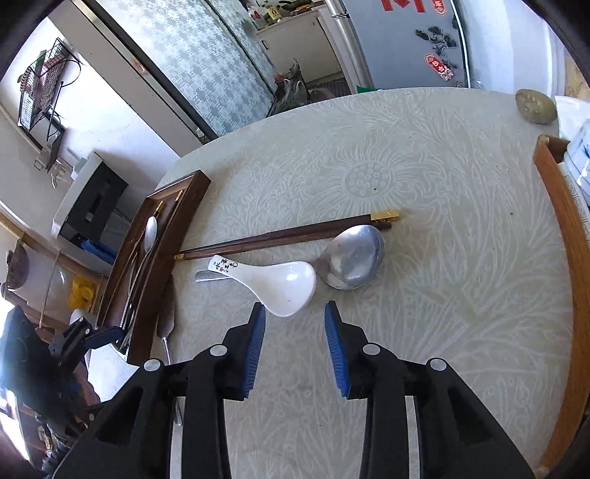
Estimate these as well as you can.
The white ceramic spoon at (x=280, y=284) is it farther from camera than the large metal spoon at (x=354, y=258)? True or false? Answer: true
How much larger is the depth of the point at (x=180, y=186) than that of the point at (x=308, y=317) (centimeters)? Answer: 16.9 cm
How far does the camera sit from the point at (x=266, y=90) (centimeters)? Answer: 138.1 cm
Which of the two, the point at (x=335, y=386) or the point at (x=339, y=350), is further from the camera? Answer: the point at (x=335, y=386)
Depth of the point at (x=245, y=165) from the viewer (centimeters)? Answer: 29.4 cm
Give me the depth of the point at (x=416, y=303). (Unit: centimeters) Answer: 12.6 cm
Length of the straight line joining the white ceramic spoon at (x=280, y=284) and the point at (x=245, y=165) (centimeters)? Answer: 20.0 cm
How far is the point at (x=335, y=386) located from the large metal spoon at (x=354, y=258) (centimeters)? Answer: 8.3 cm
